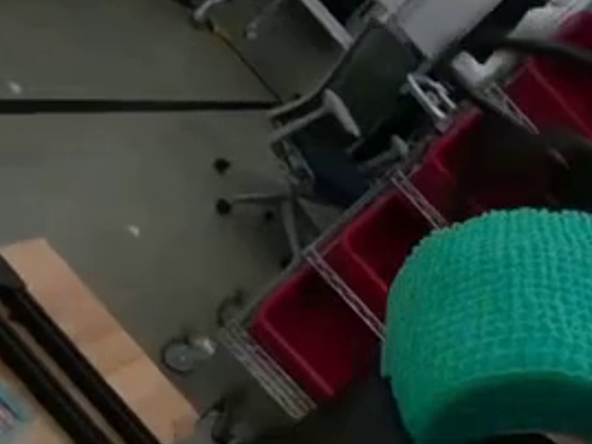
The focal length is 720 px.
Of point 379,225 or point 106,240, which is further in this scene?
point 106,240

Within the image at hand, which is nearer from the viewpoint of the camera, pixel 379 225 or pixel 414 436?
pixel 414 436

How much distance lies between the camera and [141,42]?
13.051 ft

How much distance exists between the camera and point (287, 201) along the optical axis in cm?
340.7

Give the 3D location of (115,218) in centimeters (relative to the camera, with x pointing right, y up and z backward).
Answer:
(-62.7, 0.6, -257.6)

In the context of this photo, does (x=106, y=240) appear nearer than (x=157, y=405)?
No

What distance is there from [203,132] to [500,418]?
12.102ft

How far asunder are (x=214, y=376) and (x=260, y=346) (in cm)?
23.3

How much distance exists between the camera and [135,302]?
2.31 meters

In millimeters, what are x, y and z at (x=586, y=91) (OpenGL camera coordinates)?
(771, 346, -1863)

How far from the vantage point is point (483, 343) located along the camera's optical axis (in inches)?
3.43

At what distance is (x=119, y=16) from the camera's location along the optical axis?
4028mm

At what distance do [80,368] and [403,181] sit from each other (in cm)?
129.9

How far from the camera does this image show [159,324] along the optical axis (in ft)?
7.57

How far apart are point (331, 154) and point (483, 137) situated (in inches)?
55.05

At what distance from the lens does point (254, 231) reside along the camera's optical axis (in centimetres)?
329.7

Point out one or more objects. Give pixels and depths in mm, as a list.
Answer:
- fabric (555, 363): 81 mm

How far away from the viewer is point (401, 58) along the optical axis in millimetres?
3203
